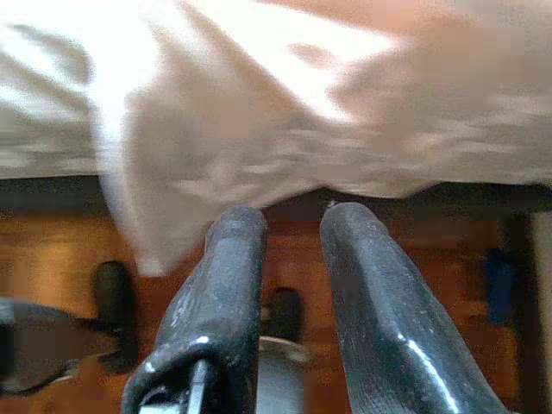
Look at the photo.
<question>how far away is the spot at (x=229, y=250) from the camera in this shot
Answer in a sentence.</question>
<answer>I'd estimate 2.8 inches.</answer>
<question>The spot at (x=365, y=285) vs the spot at (x=362, y=216), which is nearer the lens? Answer in a sentence.</question>
<answer>The spot at (x=365, y=285) is the nearer one.</answer>
<question>Estimate the distance from the camera to the spot at (x=252, y=268). Answer in a sentence.</question>
<answer>The depth is 2.7 inches.</answer>
